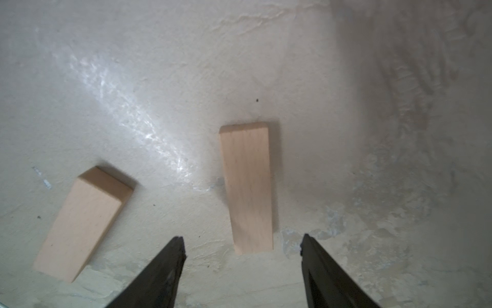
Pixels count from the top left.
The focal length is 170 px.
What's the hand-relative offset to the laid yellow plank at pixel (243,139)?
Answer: To get to the laid yellow plank at pixel (243,139): 0.1 cm to the left, 4.9 cm up and 3.2 cm forward.
